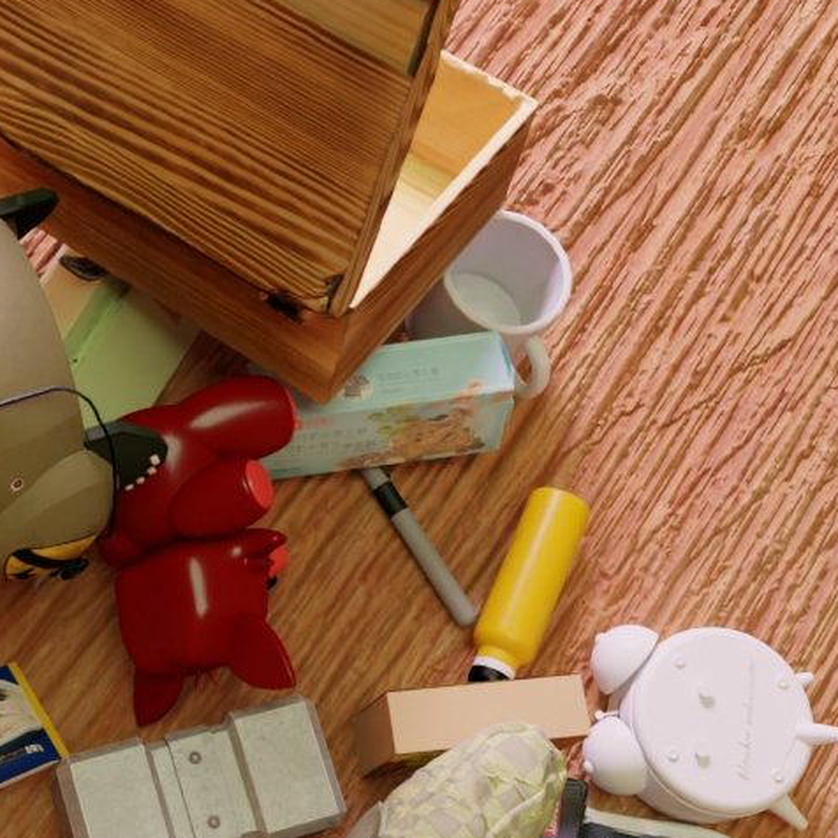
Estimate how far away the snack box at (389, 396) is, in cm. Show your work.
Edges: (264, 459), (507, 423)
Actual size ≈ 16.4 cm
Apparent size = √((507 - 264)² + (459 - 423)²) = 246 px
Focal length ≈ 1620 px
Distance = focal length × actual size / apparent size = 1620 × 16.4 / 246 = 108.0 cm
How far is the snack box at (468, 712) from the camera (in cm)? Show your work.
Edges: (353, 736), (586, 705)
Actual size ≈ 15.0 cm
Apparent size = √((586 - 353)² + (736 - 705)²) = 235 px
Distance = focal length × actual size / apparent size = 1620 × 15.0 / 235 = 103.4 cm
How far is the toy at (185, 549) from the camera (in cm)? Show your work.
Edges: (157, 405), (155, 722)
Actual size ≈ 19.8 cm
Apparent size = √((157 - 155)² + (722 - 405)²) = 317 px
Distance = focal length × actual size / apparent size = 1620 × 19.8 / 317 = 101.2 cm
